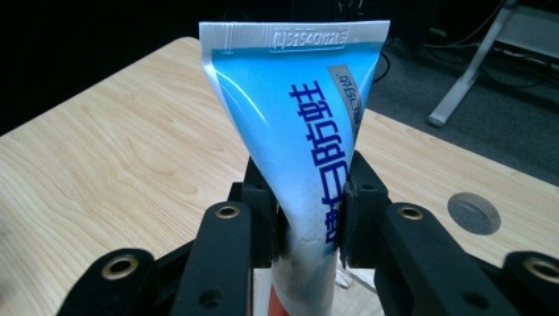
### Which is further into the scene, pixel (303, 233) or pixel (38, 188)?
pixel (38, 188)

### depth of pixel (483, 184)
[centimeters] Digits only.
31.5

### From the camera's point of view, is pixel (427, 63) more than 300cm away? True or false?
false

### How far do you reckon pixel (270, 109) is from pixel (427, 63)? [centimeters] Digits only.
172.5

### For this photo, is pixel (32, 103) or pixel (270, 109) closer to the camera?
pixel (270, 109)

